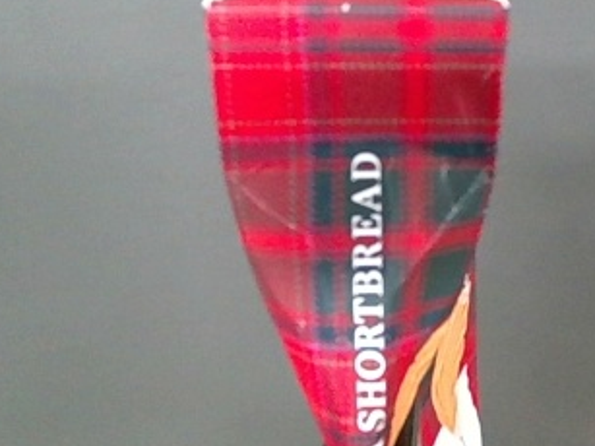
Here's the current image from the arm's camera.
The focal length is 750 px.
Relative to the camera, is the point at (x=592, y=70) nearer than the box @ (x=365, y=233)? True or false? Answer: false
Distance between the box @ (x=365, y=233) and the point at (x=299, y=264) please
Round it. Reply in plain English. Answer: The distance from the box @ (x=365, y=233) to the point at (x=299, y=264) is 0.01 m.
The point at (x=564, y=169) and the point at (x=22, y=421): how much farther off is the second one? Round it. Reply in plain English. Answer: The range offset of the point at (x=22, y=421) beyond the point at (x=564, y=169) is 0.10 m.
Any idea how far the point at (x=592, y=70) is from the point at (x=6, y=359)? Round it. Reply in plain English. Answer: The point at (x=6, y=359) lies at a distance from the point at (x=592, y=70) of about 0.43 m.
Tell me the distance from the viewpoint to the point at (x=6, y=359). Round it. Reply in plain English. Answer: From the lens, the point at (x=6, y=359) is about 0.55 m away.
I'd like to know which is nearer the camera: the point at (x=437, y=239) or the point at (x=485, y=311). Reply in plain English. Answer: Of the two, the point at (x=437, y=239) and the point at (x=485, y=311), the one nearest the camera is the point at (x=437, y=239).
